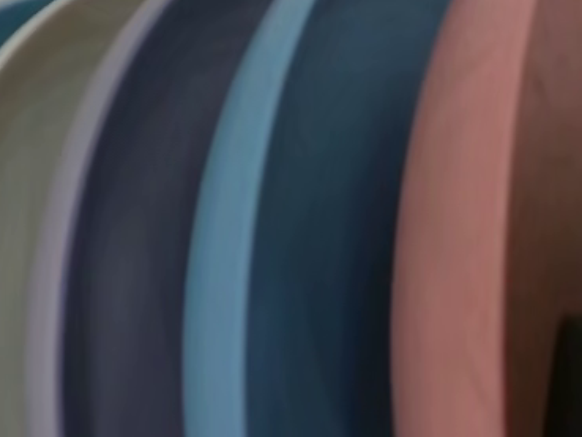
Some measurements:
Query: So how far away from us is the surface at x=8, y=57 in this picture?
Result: approx. 21.0 cm
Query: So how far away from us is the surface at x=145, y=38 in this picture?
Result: approx. 18.7 cm
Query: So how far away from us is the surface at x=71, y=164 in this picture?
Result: approx. 17.3 cm
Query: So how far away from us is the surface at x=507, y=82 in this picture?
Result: approx. 13.8 cm
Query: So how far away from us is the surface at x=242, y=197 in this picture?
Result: approx. 15.4 cm
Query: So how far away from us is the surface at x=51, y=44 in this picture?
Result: approx. 21.9 cm
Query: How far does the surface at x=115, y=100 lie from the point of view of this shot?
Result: approx. 17.8 cm
